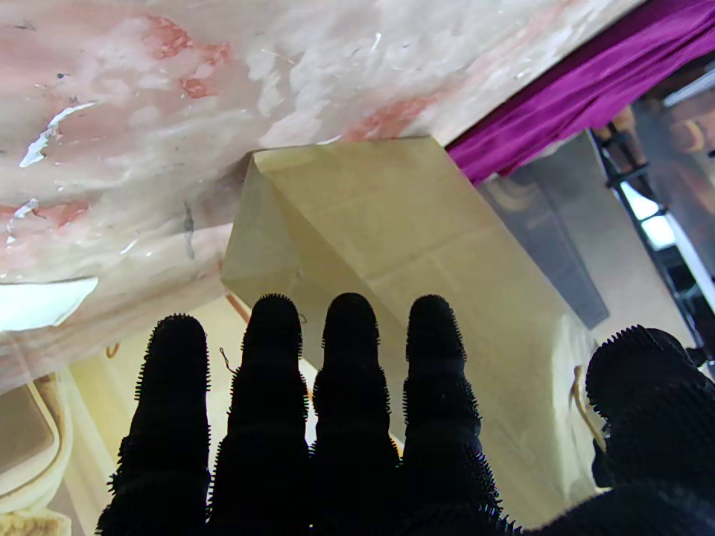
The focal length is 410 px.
depth from camera for the surface at (x=80, y=140) Answer: 162 mm
Compute the depth of the surface at (x=293, y=183) in camera coordinates. Answer: 246 mm
Quick one: depth of the surface at (x=568, y=128)? Answer: 642 mm
For the surface at (x=652, y=154) and the surface at (x=357, y=223), how much farther from the camera is the first? Answer: 1155 mm
Need the closer of the surface at (x=225, y=225) and the surface at (x=191, y=50) to the camera. Answer: the surface at (x=191, y=50)
